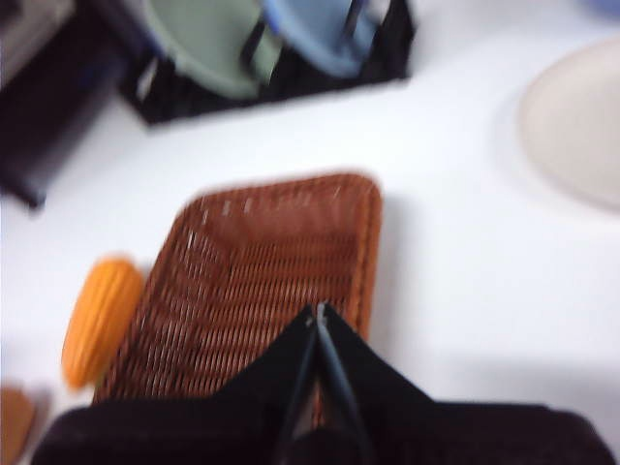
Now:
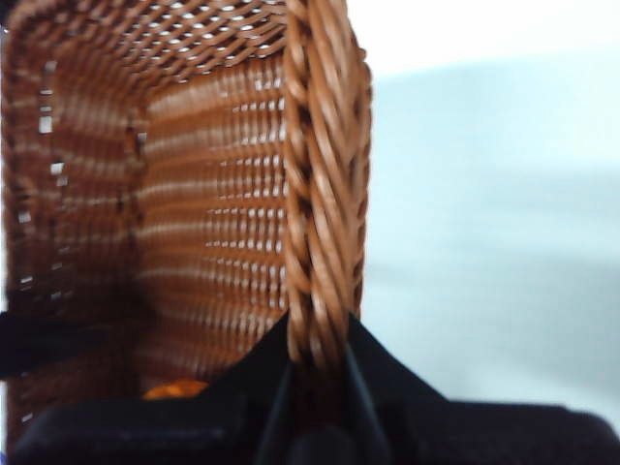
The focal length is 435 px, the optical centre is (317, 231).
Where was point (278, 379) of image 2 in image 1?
on the gripper
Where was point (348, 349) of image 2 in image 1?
on the gripper
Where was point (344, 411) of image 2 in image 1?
on the gripper
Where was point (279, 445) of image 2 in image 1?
on the gripper
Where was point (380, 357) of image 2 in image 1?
on the gripper
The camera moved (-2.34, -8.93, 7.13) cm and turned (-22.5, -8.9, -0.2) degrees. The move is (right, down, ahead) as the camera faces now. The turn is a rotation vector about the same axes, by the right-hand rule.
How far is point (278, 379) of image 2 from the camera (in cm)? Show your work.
Same point in image 1: it moves with the camera, so can't triangulate
Estimated depth ≈ 8.8 cm
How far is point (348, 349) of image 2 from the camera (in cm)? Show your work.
Same point in image 1: it moves with the camera, so can't triangulate
Estimated depth ≈ 10.2 cm
